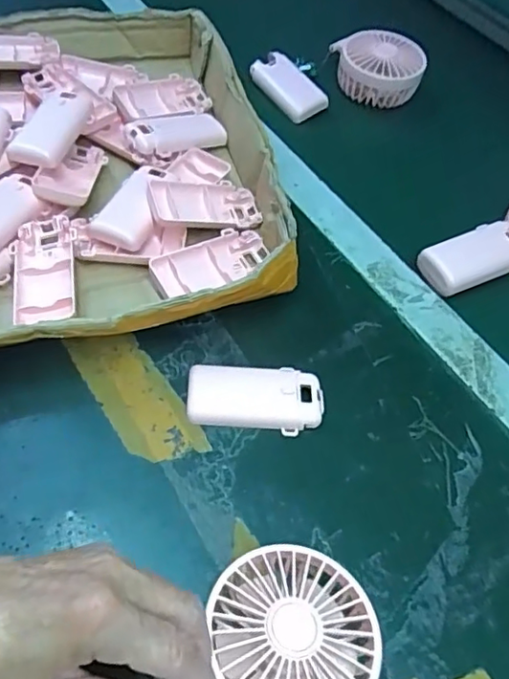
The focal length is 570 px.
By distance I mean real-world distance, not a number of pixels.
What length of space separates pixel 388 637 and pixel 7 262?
1.176 ft

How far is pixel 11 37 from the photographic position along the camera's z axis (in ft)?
1.864

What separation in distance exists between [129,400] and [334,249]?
0.221m

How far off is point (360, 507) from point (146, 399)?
159mm

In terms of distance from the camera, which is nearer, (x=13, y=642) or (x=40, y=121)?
(x=13, y=642)

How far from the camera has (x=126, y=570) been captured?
0.248m

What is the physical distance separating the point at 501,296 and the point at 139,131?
0.378 metres

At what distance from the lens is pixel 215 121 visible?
550 millimetres

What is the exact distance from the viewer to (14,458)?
1.175ft

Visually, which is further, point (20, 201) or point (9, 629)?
point (20, 201)

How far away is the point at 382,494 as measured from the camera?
1.254ft

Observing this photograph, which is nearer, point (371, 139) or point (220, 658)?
point (220, 658)

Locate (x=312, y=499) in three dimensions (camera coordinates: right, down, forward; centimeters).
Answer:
(3.6, 10.4, 37.2)

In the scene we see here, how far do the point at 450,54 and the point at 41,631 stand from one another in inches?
35.24

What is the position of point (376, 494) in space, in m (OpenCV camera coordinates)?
(0.079, 0.102, 0.381)

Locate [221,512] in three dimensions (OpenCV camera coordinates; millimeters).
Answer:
(-22, 109, 360)

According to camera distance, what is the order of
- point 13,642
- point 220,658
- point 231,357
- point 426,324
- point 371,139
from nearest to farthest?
1. point 13,642
2. point 220,658
3. point 231,357
4. point 426,324
5. point 371,139

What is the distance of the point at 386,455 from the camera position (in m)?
0.400

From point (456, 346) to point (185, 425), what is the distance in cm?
22.0

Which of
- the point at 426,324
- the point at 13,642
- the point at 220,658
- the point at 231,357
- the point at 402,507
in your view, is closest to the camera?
the point at 13,642

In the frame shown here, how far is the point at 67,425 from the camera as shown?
0.378 m

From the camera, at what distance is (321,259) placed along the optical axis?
1.618ft

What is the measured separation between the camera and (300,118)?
2.006 ft
